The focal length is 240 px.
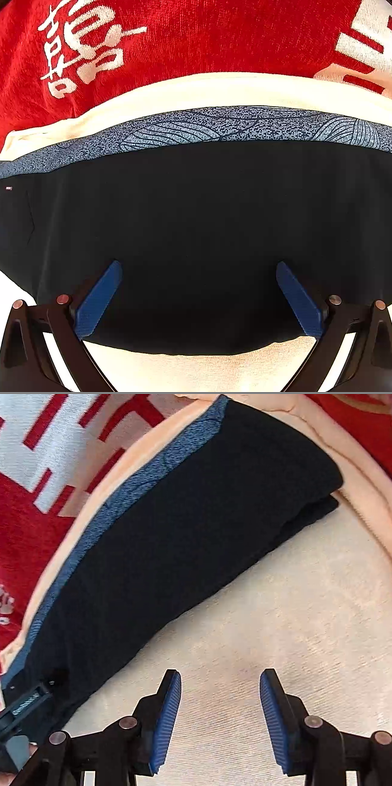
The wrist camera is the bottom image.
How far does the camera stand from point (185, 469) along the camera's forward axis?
0.19m

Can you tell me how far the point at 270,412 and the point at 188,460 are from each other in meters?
0.09

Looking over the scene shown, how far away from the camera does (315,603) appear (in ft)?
0.39

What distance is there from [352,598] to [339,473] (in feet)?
0.27

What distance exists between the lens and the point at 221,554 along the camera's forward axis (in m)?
0.16

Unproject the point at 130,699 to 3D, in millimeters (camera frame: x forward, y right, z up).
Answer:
(188, -58, -93)

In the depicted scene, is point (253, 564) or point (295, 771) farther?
point (253, 564)

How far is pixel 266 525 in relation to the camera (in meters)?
0.14

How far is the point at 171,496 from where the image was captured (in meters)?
0.20

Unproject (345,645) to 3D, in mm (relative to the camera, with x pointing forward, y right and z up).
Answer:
(106, 78, -28)

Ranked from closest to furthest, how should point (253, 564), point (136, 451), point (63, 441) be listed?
point (253, 564) < point (63, 441) < point (136, 451)

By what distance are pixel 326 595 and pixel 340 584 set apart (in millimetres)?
10

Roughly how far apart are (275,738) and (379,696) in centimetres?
6.9

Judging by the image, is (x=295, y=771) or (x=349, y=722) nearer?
(x=295, y=771)

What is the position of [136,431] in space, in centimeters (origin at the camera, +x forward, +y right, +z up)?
(23.2, -7.3, 18.5)

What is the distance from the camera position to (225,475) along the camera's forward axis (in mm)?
169

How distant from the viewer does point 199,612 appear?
0.533ft

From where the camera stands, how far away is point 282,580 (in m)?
0.13

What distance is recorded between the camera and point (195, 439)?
0.630 feet

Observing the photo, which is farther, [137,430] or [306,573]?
[137,430]

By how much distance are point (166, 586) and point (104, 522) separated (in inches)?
4.82

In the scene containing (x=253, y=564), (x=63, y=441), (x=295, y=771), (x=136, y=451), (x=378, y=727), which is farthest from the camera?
(x=136, y=451)

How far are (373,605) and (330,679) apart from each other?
4.6 centimetres
